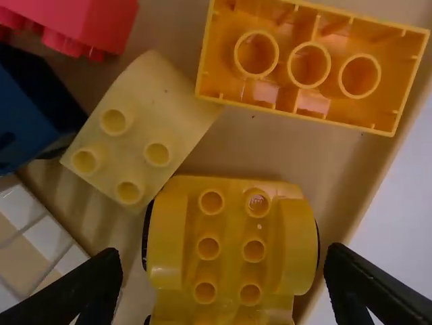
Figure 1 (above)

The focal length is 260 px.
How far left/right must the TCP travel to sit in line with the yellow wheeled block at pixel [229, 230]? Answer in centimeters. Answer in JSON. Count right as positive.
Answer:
{"right_cm": 0.2}
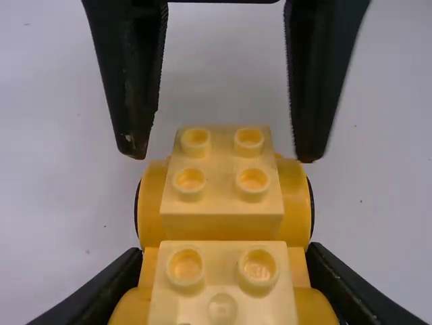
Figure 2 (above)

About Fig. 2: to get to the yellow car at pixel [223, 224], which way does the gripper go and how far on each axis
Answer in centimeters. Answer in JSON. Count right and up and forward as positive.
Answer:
{"right_cm": 0.0, "up_cm": 2.6, "forward_cm": -1.2}
